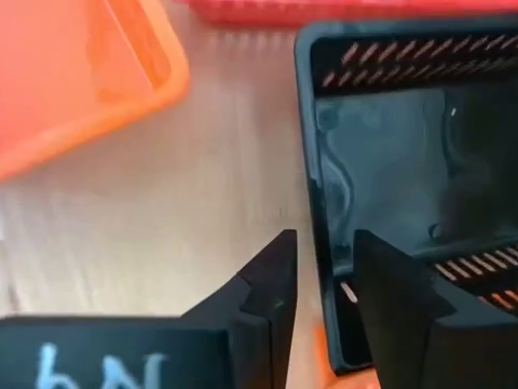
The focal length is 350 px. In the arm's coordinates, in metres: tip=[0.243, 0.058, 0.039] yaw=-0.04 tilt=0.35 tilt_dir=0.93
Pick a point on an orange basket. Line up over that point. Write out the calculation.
Orange basket: at (66, 66)
Going straight down, the gripper lands at: (288, 226)
Gap right in the picture ≈ -0.091 m
Gap up in the picture ≈ 0.067 m
Picture right, in the arm's axes = (cos(yaw), sin(yaw)) = (cos(-0.04), sin(-0.04)) = (0.999, -0.040)
Picture up, in the arm's axes = (-sin(yaw), cos(yaw)) = (0.040, 0.999)
Move = gap right × picture right + gap up × picture up = -0.091 × (0.999, -0.040) + 0.067 × (0.040, 0.999) = (-0.088, 0.071) m
New position = tip + move = (0.243, 0.058) + (-0.088, 0.071) = (0.155, 0.129) m
Length of the move = √((-0.088)² + 0.071²) = 0.113 m
Lined up before the move (within 0.02 m)? 0.113 ≥ 0.02, so no
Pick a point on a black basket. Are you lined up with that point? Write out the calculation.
Black basket: at (468, 113)
Going straight down, the gripper lands at: (288, 226)
Gap right in the picture ≈ 0.095 m
Gap up in the picture ≈ 0.055 m
Picture right, in the arm's axes = (cos(yaw), sin(yaw)) = (cos(-0.04), sin(-0.04)) = (0.999, -0.040)
Picture up, in the arm's axes = (-sin(yaw), cos(yaw)) = (0.040, 0.999)
Move = gap right × picture right + gap up × picture up = 0.095 × (0.999, -0.040) + 0.055 × (0.040, 0.999) = (0.097, 0.051) m
New position = tip + move = (0.243, 0.058) + (0.097, 0.051) = (0.340, 0.109) m
Length of the move = √(0.097² + 0.051²) = 0.110 m
Lined up (within 0.02 m)? 0.110 ≥ 0.02, so no
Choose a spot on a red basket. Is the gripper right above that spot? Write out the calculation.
Red basket: at (284, 17)
Going straight down, the gripper lands at: (288, 226)
Gap right in the picture ≈ -0.004 m
Gap up in the picture ≈ 0.092 m
Picture right, in the arm's axes = (cos(yaw), sin(yaw)) = (cos(-0.04), sin(-0.04)) = (0.999, -0.040)
Picture up, in the arm's axes = (-sin(yaw), cos(yaw)) = (0.040, 0.999)
Move = gap right × picture right + gap up × picture up = -0.004 × (0.999, -0.040) + 0.092 × (0.040, 0.999) = (0.000, 0.092) m
New position = tip + move = (0.243, 0.058) + (0.000, 0.092) = (0.243, 0.150) m
Length of the move = √(0.000² + 0.092²) = 0.092 m
Lined up (within 0.02 m)? 0.092 ≥ 0.02, so no
